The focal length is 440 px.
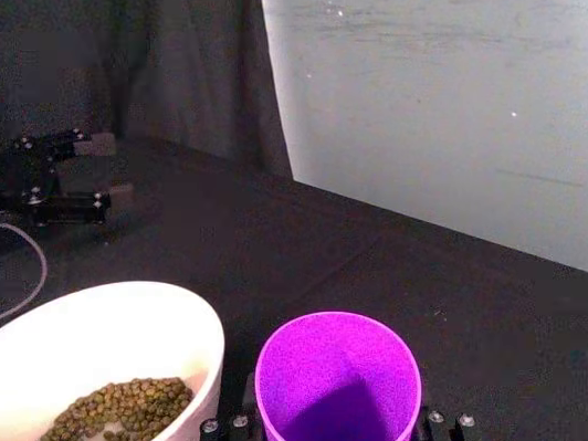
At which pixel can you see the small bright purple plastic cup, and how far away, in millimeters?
(338,398), 166 millimeters

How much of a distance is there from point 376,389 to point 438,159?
0.646 metres

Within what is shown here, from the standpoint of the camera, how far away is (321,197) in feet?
1.728

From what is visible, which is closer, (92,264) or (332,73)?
(92,264)

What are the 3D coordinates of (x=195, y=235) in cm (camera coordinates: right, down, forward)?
(-10.8, 1.7, 47.9)

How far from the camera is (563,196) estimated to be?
0.623m

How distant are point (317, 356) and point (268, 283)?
0.758ft

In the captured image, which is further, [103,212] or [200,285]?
[200,285]

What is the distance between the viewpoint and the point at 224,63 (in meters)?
0.856

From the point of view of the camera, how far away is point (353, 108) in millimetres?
830

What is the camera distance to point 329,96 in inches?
33.85

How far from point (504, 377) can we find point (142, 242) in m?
0.371

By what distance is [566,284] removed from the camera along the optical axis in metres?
0.343

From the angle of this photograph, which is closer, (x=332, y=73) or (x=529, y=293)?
(x=529, y=293)

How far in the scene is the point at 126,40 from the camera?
79.9cm

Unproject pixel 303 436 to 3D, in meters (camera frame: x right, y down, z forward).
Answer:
(0.004, 0.084, 0.167)

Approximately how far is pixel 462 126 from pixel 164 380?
1.964 ft

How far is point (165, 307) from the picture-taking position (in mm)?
265
